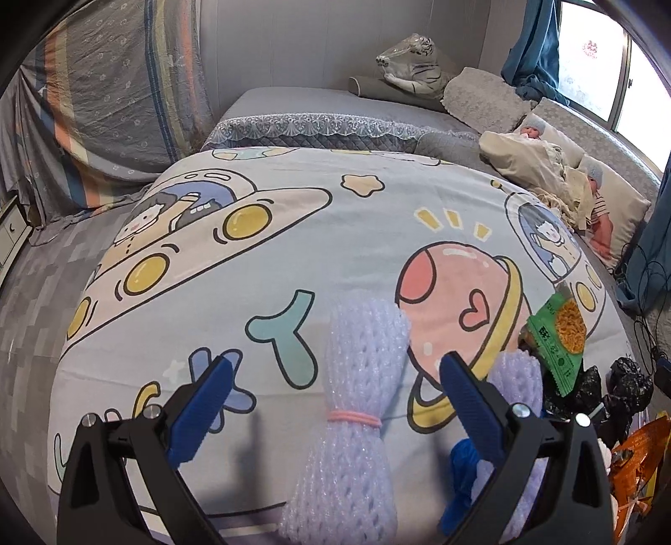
The range from the camera to the surface at column 300, row 439 is 5 inches.
In camera coordinates, the surface at column 262, row 81 has a depth of 56 inches.
From the lens, the surface at column 252, row 176 is about 11 inches away.
The distance from the surface at column 367, row 258 to the surface at column 468, row 187 is 10 inches.
